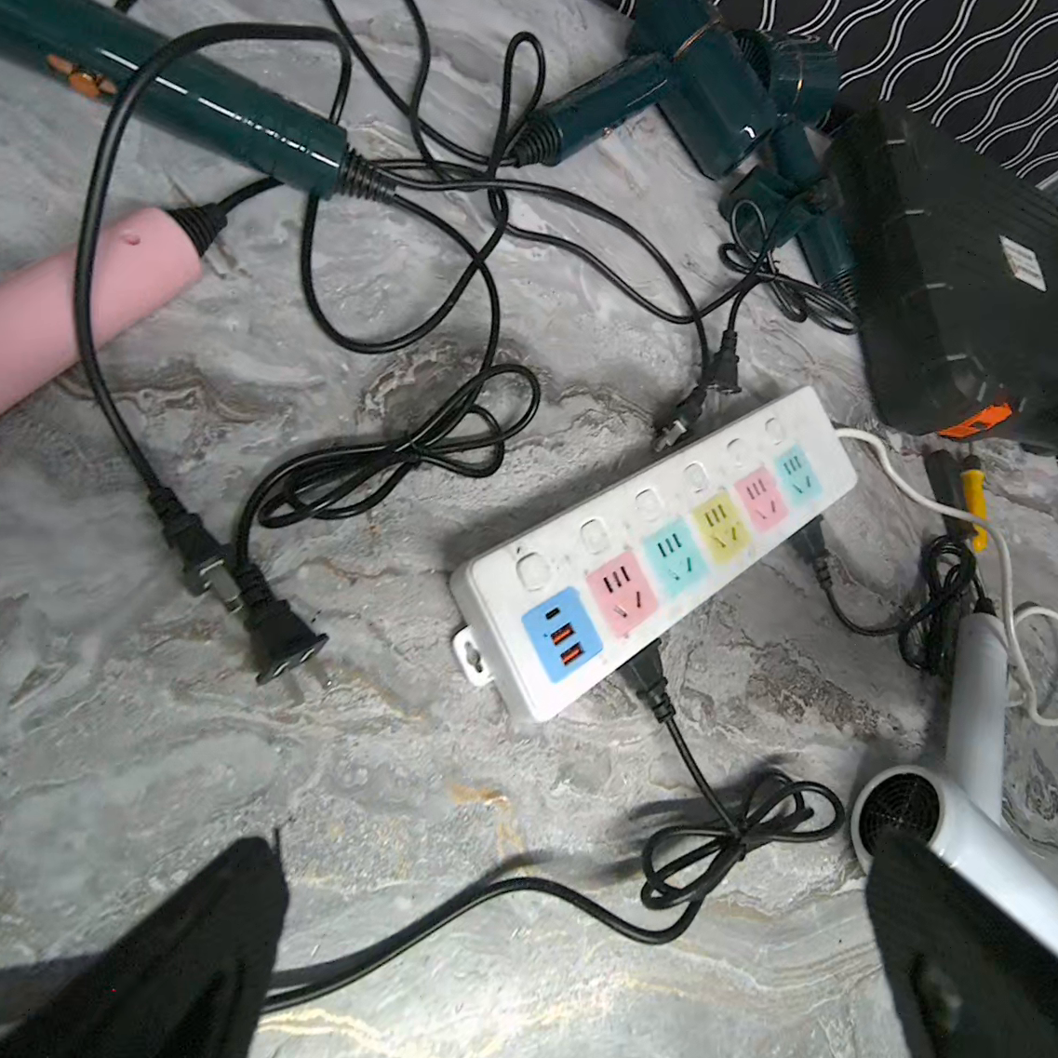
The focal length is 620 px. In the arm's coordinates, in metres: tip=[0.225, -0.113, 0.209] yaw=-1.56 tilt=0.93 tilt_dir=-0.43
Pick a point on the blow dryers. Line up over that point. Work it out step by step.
Blow dryers: pixel (222, 114)
Going straight down, the gripper lands at: (335, 801)
Error right in the image ≈ -0.087 m
Error up in the image ≈ 0.264 m
Image right, in the arm's axes = (cos(yaw), sin(yaw)) = (cos(-1.56), sin(-1.56)) = (0.011, -1.000)
Image up, in the arm's axes = (-sin(yaw), cos(yaw)) = (1.000, 0.011)
Move = error right · image right + error up · image up = -0.087 · (0.011, -1.000) + 0.264 · (1.000, 0.011) = (0.263, 0.090) m
New position = tip + move = (0.225, -0.113) + (0.263, 0.090) = (0.488, -0.023) m
Length of the move = √(0.263² + 0.090²) = 0.278 m
Lined up already (within 0.02 m)? 0.278 ≥ 0.02, so no
